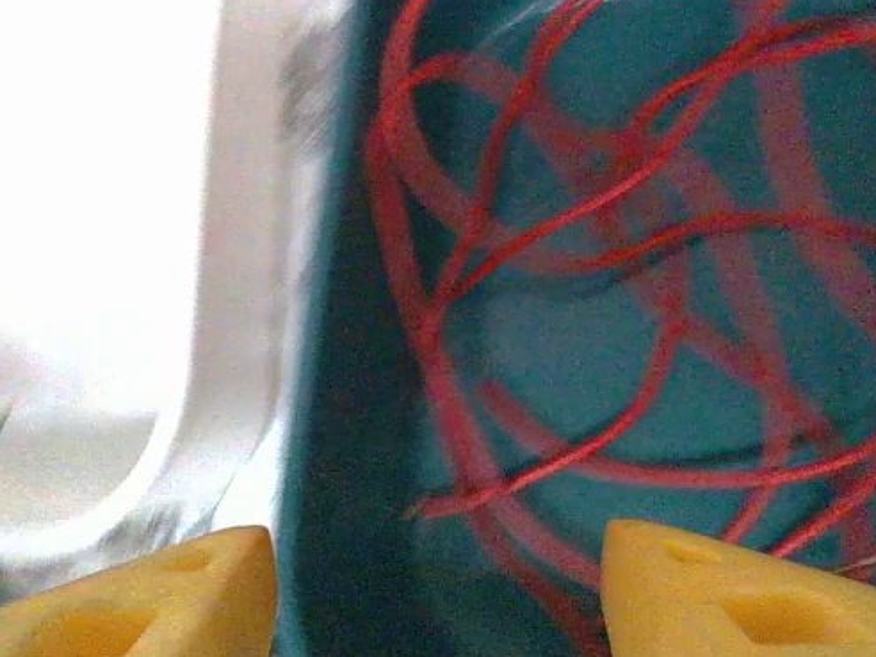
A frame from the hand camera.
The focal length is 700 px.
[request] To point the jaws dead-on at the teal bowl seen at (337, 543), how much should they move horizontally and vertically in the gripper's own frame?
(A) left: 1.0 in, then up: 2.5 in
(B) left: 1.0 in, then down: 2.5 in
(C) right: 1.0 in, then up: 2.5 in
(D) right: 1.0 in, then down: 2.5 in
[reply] (B)
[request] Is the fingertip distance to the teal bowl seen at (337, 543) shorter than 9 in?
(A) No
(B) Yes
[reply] (B)
